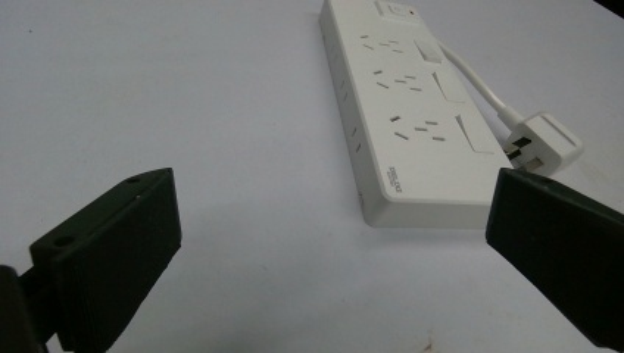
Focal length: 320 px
Checking: how far is the spot at pixel (434, 236) from my camera right now?
=> approx. 17.1 cm
please estimate depth for the spot at pixel (72, 146)
=> approx. 15.6 cm
Does the spot at pixel (421, 327) appear deeper in the image than the spot at pixel (233, 15)?
=> no
When you look at this picture and think about how far things are from the camera, which would you say is nearer, the spot at pixel (534, 253) or the spot at pixel (271, 184)?
=> the spot at pixel (534, 253)
Camera distance of the spot at pixel (527, 271)?
=> approx. 8.1 cm
